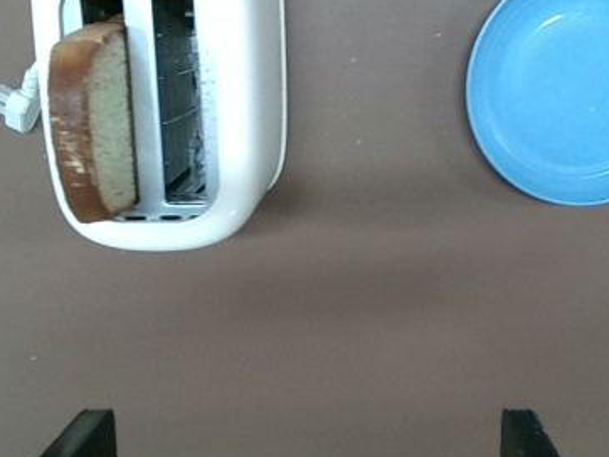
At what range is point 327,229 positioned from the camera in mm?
575

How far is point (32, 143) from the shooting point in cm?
57.2

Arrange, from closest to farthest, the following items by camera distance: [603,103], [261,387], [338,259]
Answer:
[603,103] → [338,259] → [261,387]

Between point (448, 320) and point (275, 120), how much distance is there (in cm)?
25.0

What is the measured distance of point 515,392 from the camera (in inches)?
23.88

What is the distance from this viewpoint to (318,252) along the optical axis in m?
0.58

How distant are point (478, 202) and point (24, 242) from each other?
40.3 cm

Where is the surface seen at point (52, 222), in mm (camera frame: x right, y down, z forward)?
(-221, -6, 592)

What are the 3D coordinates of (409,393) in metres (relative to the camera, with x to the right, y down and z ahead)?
(0.099, 0.153, 0.615)

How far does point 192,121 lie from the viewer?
41.4 cm

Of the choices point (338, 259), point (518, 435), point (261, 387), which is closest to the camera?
point (518, 435)

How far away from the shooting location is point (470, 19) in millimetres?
513

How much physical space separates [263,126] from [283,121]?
0.365ft

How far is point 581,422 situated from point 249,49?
0.47 m

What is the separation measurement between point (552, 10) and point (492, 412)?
0.37 m

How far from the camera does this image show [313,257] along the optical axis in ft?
1.92

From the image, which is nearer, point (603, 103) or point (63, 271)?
point (603, 103)

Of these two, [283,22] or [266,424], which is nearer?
[283,22]

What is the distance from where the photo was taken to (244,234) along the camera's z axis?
0.58 m

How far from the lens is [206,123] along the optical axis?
0.39 meters

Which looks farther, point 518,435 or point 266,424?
point 266,424

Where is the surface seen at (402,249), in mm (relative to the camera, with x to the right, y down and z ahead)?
(88, 18, 575)

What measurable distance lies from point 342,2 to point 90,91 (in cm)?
25.9
